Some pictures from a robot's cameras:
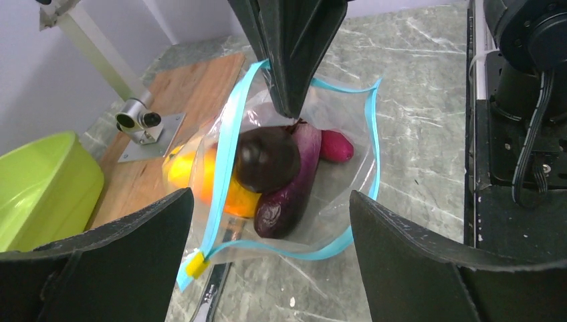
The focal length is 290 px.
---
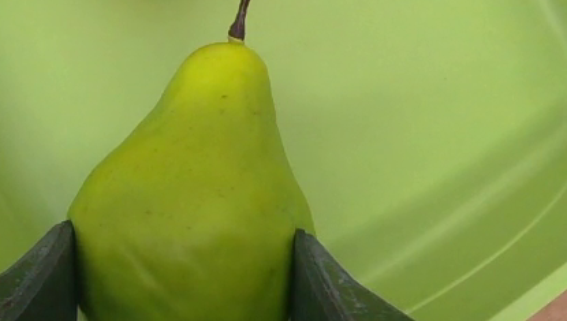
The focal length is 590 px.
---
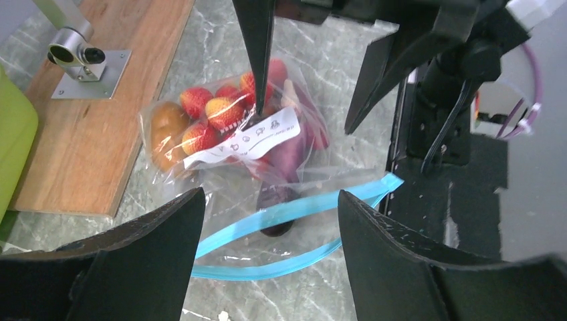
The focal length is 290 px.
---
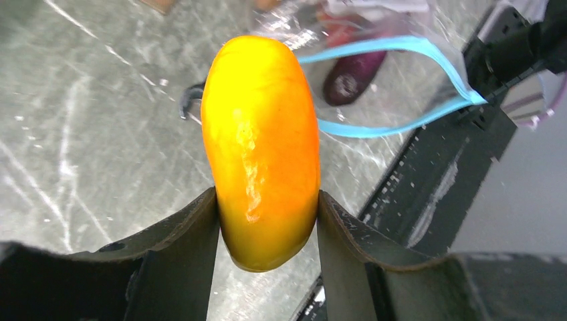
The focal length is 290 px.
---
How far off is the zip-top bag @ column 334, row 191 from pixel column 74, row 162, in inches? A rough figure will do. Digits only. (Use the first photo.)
13

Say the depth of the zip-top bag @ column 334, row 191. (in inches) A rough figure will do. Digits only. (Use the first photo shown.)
13

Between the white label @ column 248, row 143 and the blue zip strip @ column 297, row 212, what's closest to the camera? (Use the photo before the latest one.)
blue zip strip

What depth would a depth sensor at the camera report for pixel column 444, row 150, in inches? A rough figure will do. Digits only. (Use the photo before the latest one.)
13

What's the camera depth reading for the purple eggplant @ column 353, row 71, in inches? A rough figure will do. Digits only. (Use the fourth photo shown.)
12

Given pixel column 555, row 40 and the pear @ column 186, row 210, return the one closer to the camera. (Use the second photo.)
pear @ column 186, row 210

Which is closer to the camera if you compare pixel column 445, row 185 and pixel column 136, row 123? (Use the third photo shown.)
pixel column 445, row 185

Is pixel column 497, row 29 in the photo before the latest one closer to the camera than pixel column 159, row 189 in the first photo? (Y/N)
Y

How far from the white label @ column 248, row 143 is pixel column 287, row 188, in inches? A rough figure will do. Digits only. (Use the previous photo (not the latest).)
2

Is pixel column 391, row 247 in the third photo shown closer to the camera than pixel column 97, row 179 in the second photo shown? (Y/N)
Y

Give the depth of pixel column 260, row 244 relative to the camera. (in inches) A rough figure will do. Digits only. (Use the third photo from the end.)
5

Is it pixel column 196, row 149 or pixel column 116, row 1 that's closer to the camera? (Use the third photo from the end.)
pixel column 196, row 149

